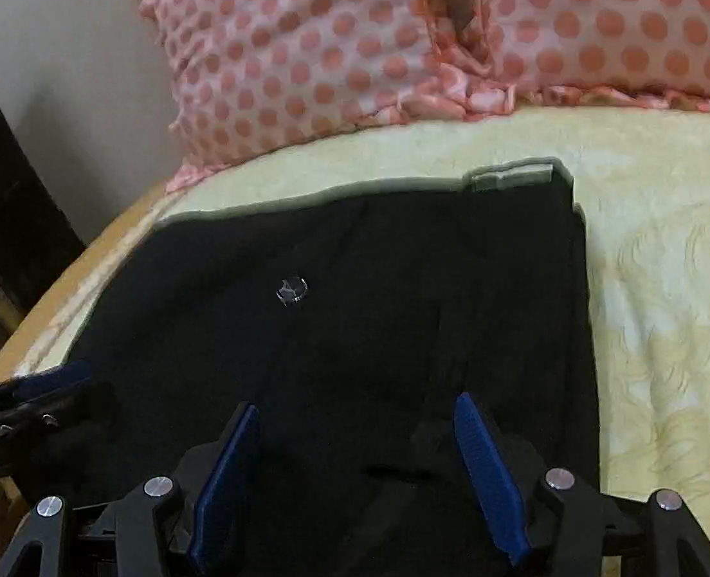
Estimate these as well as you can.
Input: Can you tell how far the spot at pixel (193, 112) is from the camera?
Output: 51.2 cm
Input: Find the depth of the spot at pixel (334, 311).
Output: 16.4 cm
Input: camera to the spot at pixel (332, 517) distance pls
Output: 10.4 cm
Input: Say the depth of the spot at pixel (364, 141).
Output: 40.3 cm
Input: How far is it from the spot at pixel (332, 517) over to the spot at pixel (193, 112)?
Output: 57.3 cm
